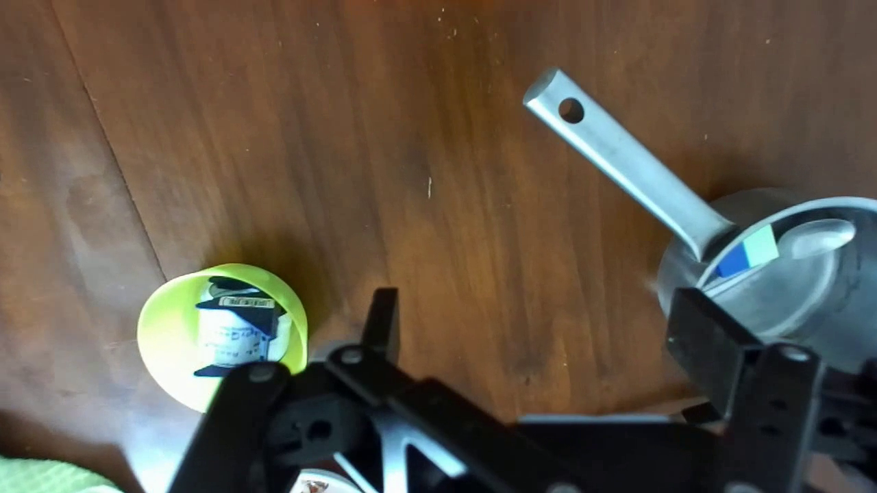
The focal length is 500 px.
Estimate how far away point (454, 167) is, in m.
0.362
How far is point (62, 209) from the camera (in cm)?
37.8
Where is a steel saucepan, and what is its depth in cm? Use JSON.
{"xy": [799, 300], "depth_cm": 38.1}
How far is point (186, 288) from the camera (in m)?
0.366
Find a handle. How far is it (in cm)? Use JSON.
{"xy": [558, 101], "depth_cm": 23.8}
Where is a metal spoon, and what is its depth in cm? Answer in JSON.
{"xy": [817, 237], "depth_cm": 33.9}
